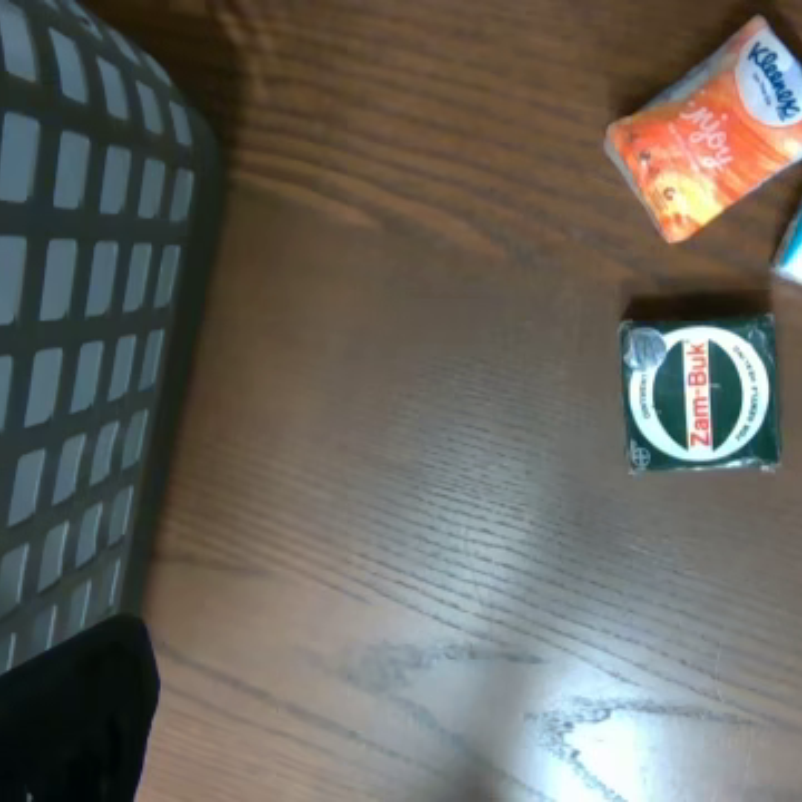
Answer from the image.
In the photo, compared with the green Zam-Buk box at pixel (700,366), is the orange Kleenex pack down or up? -> up
Compared with 30 mm, is the green Zam-Buk box at pixel (700,366) wider? -> yes
